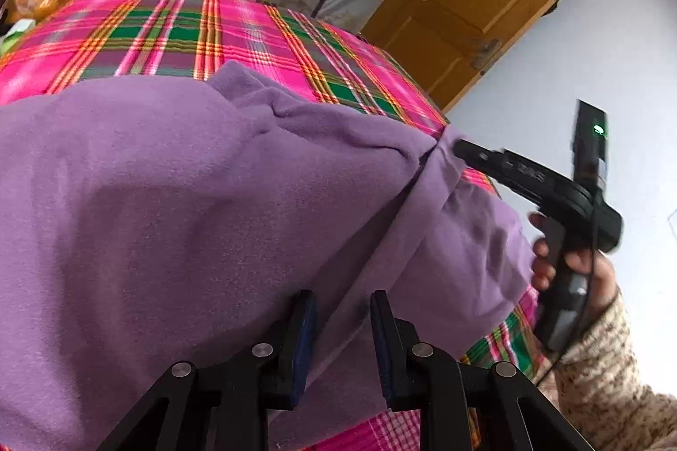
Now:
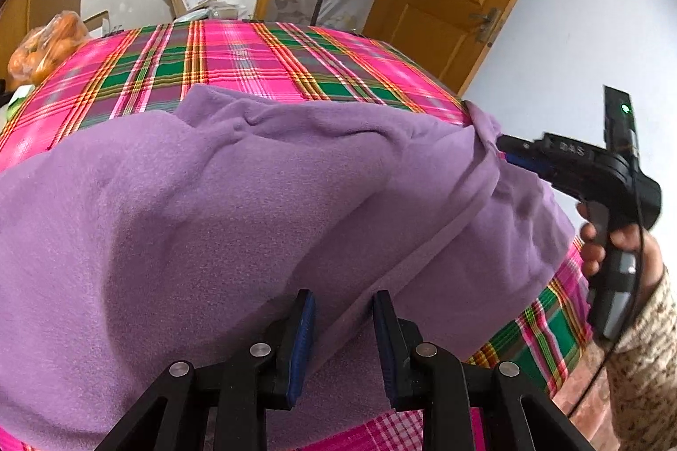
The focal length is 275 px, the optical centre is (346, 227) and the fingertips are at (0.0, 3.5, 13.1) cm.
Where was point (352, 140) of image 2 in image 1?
[376, 153]
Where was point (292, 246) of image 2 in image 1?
[322, 250]
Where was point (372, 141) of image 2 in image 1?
[393, 158]
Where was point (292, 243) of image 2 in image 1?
[323, 248]
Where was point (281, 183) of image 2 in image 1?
[318, 186]
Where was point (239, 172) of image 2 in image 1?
[277, 167]
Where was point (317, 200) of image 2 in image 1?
[346, 208]
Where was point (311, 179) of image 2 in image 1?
[343, 187]
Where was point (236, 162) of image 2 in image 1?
[271, 155]
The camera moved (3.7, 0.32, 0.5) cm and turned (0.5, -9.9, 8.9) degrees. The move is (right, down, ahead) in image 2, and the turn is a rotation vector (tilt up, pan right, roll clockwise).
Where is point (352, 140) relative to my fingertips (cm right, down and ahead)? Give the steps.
In image 1: (376, 153)
Lens distortion: small
With the camera's turn undone = (376, 153) rotated by (-0.5, 9.9, -8.9) degrees = (413, 146)
Shift in x = 413 - 352 = 61 px
Pixels from centre = 413 - 346 = 67 px
Depth = (focal length * move right - pixels from centre * move ahead) / shift = (275 * 3.7 - 67 * 0.5) / 61 = (1017.5 - 33.5) / 61 = 984 / 61 = 16.1 cm
Right of the camera ≈ 0.3 cm
Down from the camera ≈ -5.3 cm
Offset = (right, down, depth) - fingertips = (0.3, -5.3, 16.1) - (0.0, 3.5, 13.1) = (0.3, -8.8, 3.0) cm
Would the fingertips close on that exact spot? no
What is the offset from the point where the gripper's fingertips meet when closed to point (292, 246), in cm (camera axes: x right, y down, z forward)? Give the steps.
In image 1: (322, 250)
Lens distortion: small
With the camera's turn undone = (322, 250) rotated by (-0.5, 9.9, -8.9) degrees = (373, 252)
Shift in x = 373 - 292 = 81 px
Pixels from centre = 373 - 346 = 27 px
Depth = (focal length * move right - pixels from centre * move ahead) / shift = (275 * 3.7 - 27 * 0.5) / 81 = (1017.5 - 13.5) / 81 = 1004 / 81 = 12.4 cm
Right of the camera = (x - centre x) * depth / focal length = (292 - 346) * 12.4 / 275 = -2.4 cm
Down from the camera = (y - centre y) * depth / focal length = (246 - 227) * 12.4 / 275 = 0.9 cm
Offset = (right, down, depth) - fingertips = (-2.4, 0.9, 12.4) - (0.0, 3.5, 13.1) = (-2.4, -2.6, -0.7) cm
Would the fingertips close on that exact spot? no
